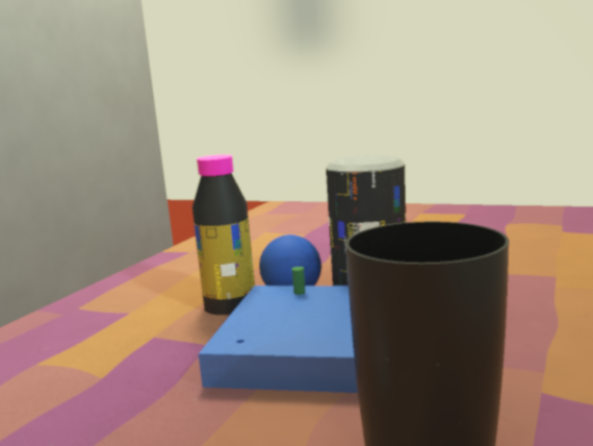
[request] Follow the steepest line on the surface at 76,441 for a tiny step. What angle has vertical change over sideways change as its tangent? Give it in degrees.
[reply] 0
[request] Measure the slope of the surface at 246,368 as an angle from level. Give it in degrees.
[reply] 90
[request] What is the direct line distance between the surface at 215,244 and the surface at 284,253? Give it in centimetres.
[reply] 6.0
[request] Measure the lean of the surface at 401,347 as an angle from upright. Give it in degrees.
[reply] 2
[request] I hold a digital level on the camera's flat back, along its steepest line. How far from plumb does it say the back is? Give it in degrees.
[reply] 13
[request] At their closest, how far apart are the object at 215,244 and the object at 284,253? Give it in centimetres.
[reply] 0.6
